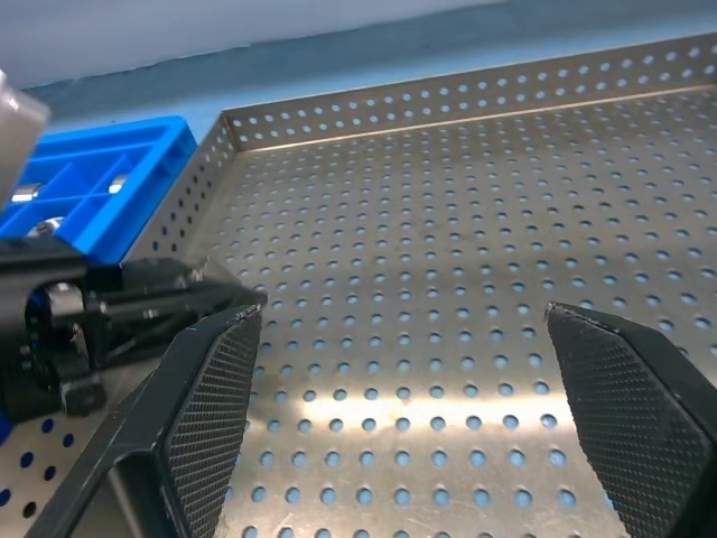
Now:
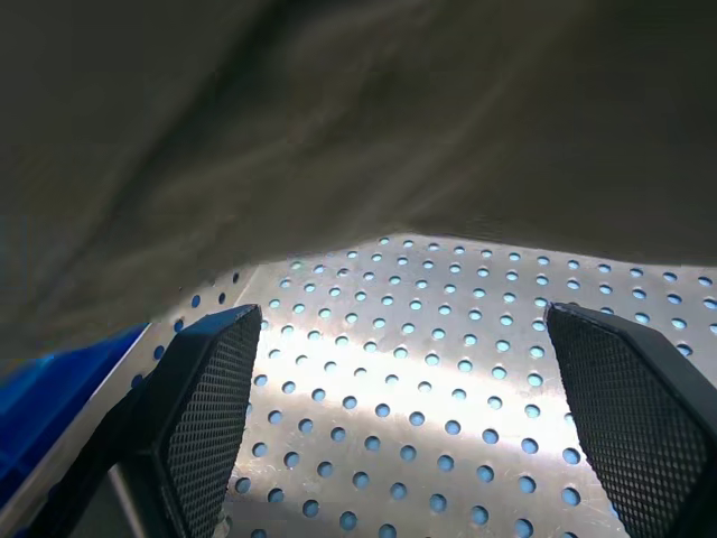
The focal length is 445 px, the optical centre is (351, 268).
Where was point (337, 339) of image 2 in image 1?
hidden
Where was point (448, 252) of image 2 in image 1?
[340, 286]
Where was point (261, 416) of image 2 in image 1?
hidden
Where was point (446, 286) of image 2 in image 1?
[341, 320]
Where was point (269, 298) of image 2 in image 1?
hidden
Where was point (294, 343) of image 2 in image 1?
hidden
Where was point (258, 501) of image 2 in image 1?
out of view
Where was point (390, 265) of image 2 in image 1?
[287, 310]
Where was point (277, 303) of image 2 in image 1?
hidden
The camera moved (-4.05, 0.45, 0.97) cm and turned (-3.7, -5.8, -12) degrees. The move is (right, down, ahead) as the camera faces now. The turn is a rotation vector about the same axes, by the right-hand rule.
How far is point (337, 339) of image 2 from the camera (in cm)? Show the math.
Same point in image 1: hidden, so can't triangulate
Depth by eye ≈ 25.5 cm
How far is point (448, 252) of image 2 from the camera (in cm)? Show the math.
Same point in image 1: (340, 286)
Lens distortion: small
Without the rotation = (340, 286) rotated by (3.7, 5.8, 12) degrees = (384, 259)
Parallax in x = 384 - 448 = -64 px
Pixels from centre = 384 - 351 = 33 px
Depth = (focal length × move right - pixels from centre × move ahead) / parallax = (445 × (-4.05) - 33 × 0.97) / (-64) = (-1802.25 - 32.01) / (-64) = -1834.26 / (-64) = 28.7 cm
